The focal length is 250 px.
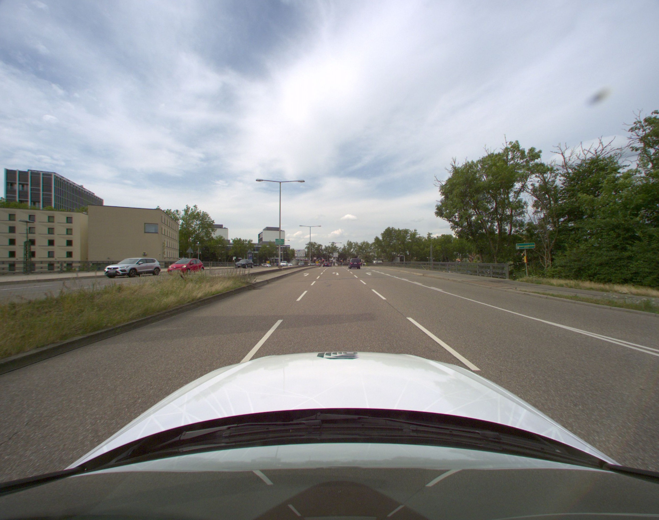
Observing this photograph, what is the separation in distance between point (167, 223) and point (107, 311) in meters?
72.3

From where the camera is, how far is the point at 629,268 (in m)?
11.9

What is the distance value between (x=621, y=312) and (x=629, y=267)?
614cm

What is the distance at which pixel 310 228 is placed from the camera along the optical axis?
6404 cm

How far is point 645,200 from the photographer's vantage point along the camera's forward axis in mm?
11682

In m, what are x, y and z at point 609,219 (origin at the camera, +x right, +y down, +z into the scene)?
(13.71, -1.91, 12.27)

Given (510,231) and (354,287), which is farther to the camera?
(510,231)

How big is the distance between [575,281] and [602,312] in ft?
22.0

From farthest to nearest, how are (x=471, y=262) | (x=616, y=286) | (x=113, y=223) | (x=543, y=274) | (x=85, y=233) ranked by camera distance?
(x=85, y=233)
(x=113, y=223)
(x=471, y=262)
(x=543, y=274)
(x=616, y=286)

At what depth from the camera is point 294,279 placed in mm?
19819

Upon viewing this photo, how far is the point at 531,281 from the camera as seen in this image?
15.2 metres

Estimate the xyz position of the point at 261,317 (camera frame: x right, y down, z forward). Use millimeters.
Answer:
(-1942, 1578, 6649)

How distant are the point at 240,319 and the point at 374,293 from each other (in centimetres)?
614

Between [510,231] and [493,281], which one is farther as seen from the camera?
[510,231]

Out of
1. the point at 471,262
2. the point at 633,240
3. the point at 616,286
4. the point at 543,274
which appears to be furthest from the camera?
the point at 471,262

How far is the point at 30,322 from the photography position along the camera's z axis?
4.69 m

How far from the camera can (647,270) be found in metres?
10.8

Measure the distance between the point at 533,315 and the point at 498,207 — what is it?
1369cm

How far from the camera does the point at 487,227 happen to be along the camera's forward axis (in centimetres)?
2045

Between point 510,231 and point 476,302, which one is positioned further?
point 510,231

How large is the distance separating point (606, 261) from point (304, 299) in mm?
15292

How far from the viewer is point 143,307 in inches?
251

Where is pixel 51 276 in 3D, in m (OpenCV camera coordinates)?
(-21.03, 1.32, 18.33)
